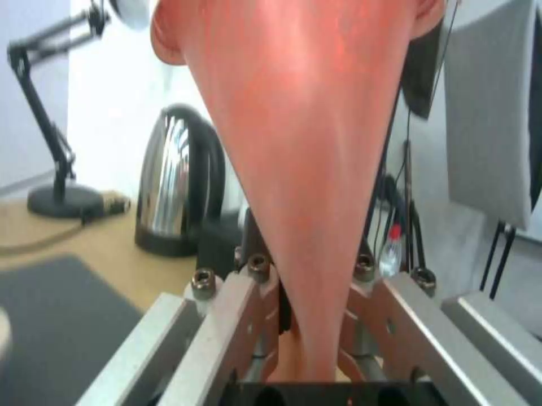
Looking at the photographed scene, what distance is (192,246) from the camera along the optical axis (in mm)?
588

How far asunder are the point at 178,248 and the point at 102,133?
63.1cm

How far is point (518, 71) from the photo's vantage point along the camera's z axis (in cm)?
97.7

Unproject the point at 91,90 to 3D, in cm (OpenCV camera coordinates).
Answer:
(-63.2, -29.1, 96.7)

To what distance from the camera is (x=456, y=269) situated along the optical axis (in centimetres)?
213.6

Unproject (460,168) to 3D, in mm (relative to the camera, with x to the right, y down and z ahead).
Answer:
(1016, -127, 1445)

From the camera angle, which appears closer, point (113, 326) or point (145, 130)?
point (113, 326)

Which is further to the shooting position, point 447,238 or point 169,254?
point 447,238

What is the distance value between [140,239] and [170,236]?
6.4cm

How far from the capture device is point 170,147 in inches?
22.61

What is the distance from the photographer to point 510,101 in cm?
103.8

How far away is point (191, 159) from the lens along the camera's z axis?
57.0 cm

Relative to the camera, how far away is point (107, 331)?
33.8 cm

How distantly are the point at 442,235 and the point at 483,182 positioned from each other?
97.8cm

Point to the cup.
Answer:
[305,170]

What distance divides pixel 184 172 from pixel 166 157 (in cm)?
4.7

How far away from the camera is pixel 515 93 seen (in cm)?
101.1

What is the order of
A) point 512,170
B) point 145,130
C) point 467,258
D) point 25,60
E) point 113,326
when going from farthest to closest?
1. point 467,258
2. point 512,170
3. point 145,130
4. point 25,60
5. point 113,326
